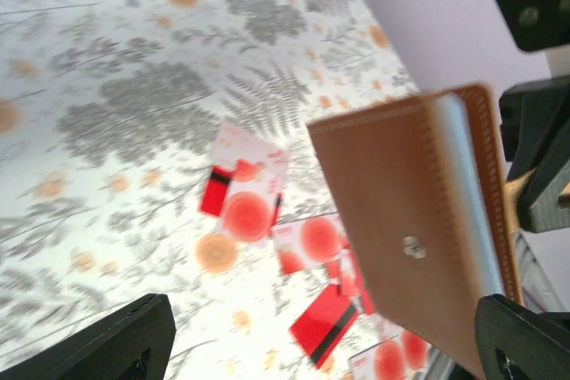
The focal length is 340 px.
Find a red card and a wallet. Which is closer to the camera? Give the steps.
Red card: at (318, 330), depth ≈ 36.4 cm
Wallet: at (430, 269), depth ≈ 14.3 cm
Compare the depths: 14.3 < 36.4
Closer to the camera: wallet
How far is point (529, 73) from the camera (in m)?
0.585
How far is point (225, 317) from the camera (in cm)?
31.2
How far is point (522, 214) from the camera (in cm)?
13.5
